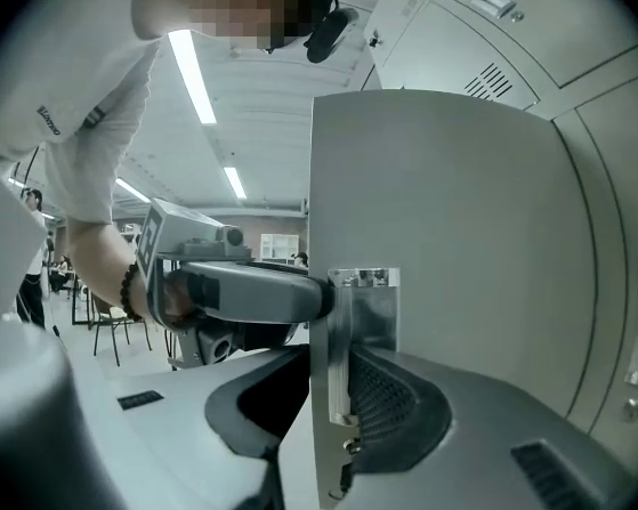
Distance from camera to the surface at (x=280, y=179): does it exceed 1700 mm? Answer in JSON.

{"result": true}

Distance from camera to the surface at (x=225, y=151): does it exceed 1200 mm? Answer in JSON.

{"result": true}

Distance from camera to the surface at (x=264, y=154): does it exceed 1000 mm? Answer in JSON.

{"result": true}

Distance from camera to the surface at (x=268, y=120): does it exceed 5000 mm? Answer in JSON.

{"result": false}

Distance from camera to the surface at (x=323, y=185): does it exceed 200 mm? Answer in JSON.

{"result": false}

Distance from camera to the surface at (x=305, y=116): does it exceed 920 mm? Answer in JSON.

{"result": true}

